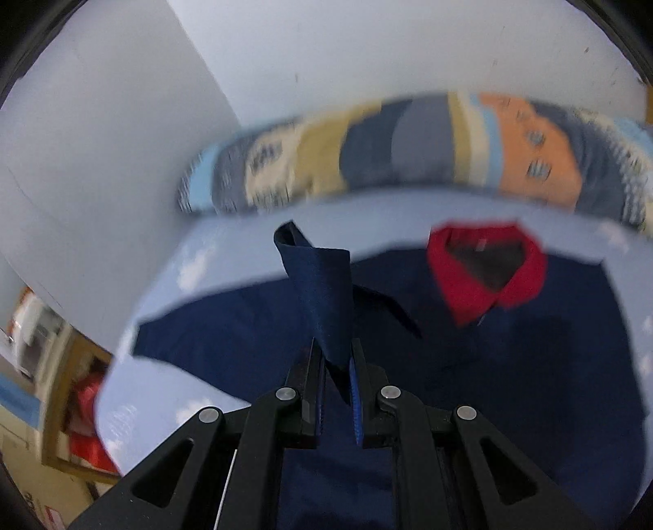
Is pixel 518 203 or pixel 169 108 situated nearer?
pixel 518 203

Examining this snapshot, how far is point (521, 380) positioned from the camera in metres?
0.189

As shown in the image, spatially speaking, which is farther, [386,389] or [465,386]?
[465,386]

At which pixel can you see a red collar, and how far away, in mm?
(486, 281), 280 mm

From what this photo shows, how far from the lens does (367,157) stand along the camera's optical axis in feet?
1.368

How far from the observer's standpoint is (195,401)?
0.333m

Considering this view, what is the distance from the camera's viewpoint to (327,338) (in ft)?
0.330

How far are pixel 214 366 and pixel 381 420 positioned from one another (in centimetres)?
34.6

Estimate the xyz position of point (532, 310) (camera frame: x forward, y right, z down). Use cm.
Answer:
(23.1, 24.4, 3.9)

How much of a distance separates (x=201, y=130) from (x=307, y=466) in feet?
3.316

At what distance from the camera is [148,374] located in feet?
1.301

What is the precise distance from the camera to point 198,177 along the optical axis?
0.605m

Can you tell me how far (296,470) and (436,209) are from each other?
0.445 metres

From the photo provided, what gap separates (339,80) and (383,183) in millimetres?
552

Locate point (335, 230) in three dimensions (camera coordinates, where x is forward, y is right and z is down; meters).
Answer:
(0.465, 0.009, -0.088)

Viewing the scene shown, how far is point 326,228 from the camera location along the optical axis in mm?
479

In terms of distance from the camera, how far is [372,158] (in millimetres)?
414

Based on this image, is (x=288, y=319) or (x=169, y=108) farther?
(x=169, y=108)
